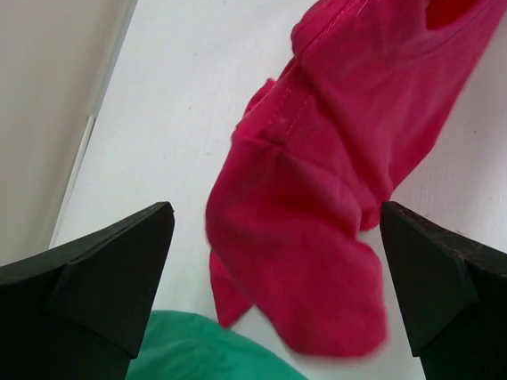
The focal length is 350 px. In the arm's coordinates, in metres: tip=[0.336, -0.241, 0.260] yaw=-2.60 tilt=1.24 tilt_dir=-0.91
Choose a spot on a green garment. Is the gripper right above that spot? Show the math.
Green garment: pixel (187, 346)
Spot straight below the gripper: (355, 257)
Gap right in the picture ≈ -0.166 m
Gap up in the picture ≈ -0.087 m
Picture right, in the arm's axes = (cos(yaw), sin(yaw)) = (cos(-2.60), sin(-2.60)) = (-0.857, -0.516)
Picture up, in the arm's axes = (-sin(yaw), cos(yaw)) = (0.516, -0.857)
Move = gap right * picture right + gap up * picture up = -0.166 * (-0.857, -0.516) + (-0.087) * (0.516, -0.857) = (0.097, 0.160) m
Target = tip + move = (0.336, -0.241) + (0.097, 0.160) = (0.433, -0.081) m
Distance to move = sqrt(0.097^2 + 0.160^2) = 0.187 m
Lined up (within 0.02 m)? 0.187 >= 0.02, so no
